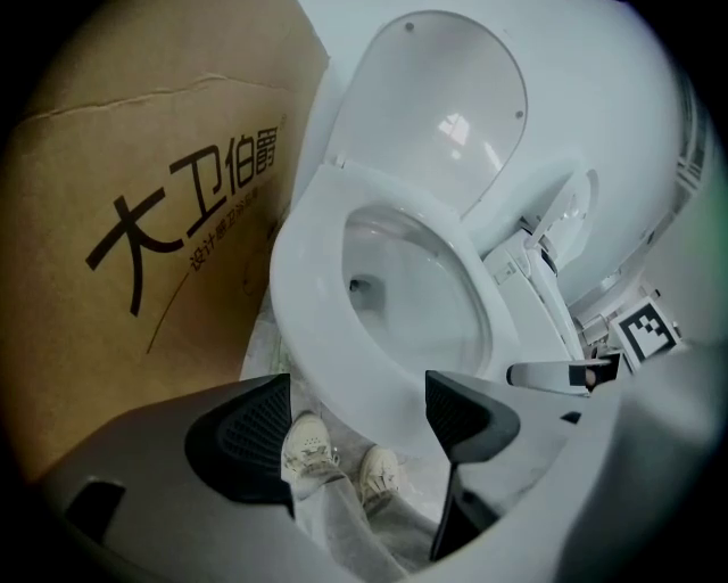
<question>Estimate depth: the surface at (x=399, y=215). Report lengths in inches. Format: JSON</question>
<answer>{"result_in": 12.4}</answer>
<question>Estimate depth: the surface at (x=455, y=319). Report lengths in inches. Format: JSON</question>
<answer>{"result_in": 11.8}</answer>
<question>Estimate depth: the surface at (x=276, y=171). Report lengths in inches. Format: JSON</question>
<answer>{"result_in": 12.2}</answer>
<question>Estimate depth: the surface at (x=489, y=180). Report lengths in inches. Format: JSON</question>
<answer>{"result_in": 11.9}</answer>
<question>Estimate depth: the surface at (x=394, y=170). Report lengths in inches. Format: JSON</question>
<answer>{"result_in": 12.0}</answer>
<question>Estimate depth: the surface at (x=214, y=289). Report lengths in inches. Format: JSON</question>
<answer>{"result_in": 7.9}</answer>
